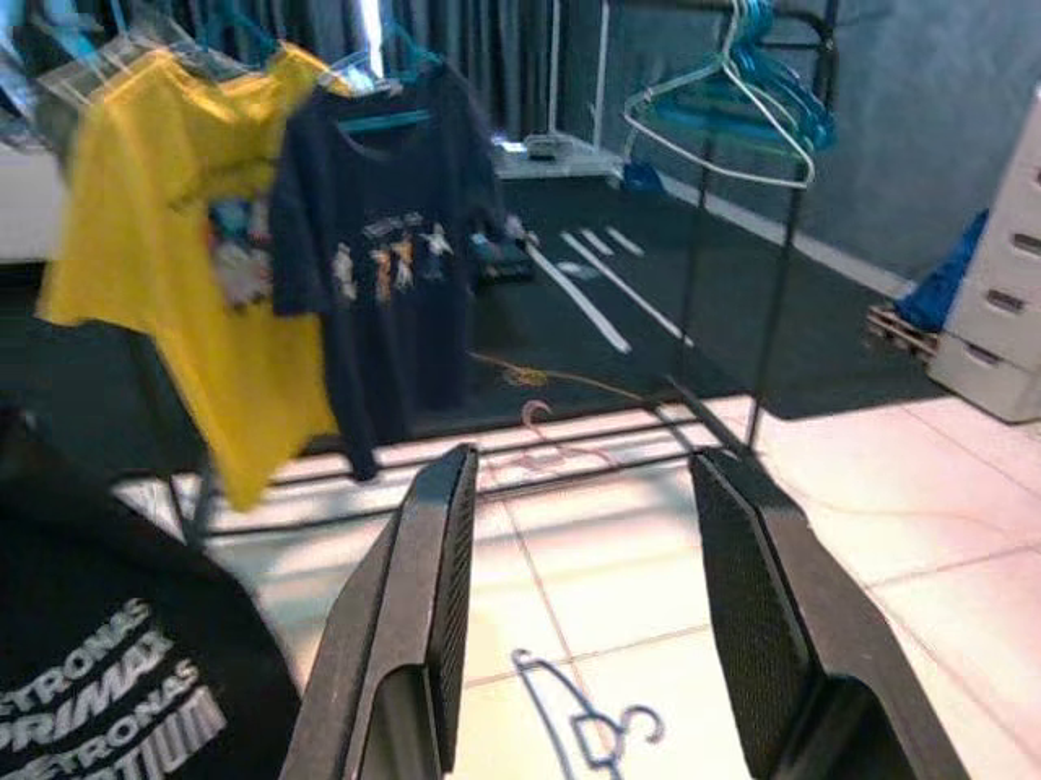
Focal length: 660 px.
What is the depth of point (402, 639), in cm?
7.0
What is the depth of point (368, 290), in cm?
86.1
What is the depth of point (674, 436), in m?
1.494
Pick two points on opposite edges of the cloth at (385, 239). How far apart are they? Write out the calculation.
Actual size ≈ 45.9 cm
Opposite edges: (358, 97), (418, 410)
Size in the image = √((418 - 358)² + (410 - 97)²) = 319 px
